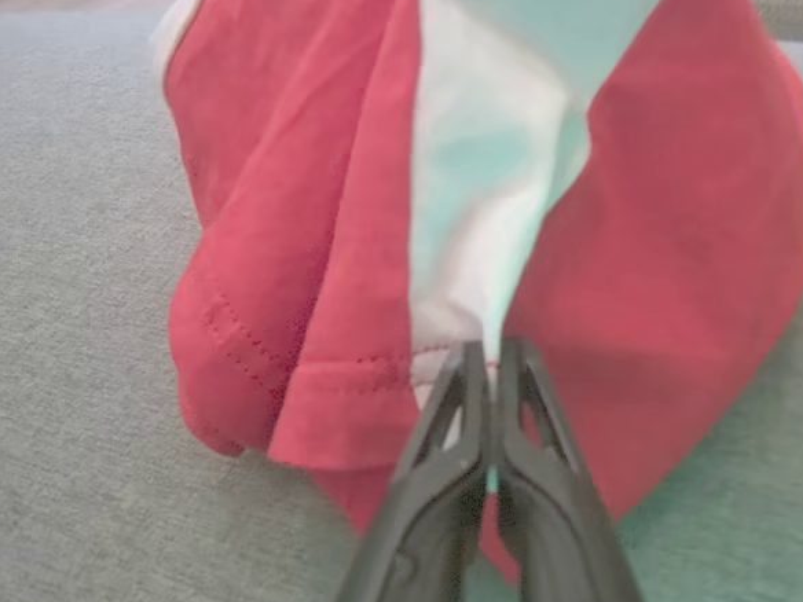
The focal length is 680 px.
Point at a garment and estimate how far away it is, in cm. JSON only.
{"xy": [486, 92], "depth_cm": 10.7}
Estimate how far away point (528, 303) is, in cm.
11.9
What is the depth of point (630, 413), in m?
0.128
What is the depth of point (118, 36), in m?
0.385
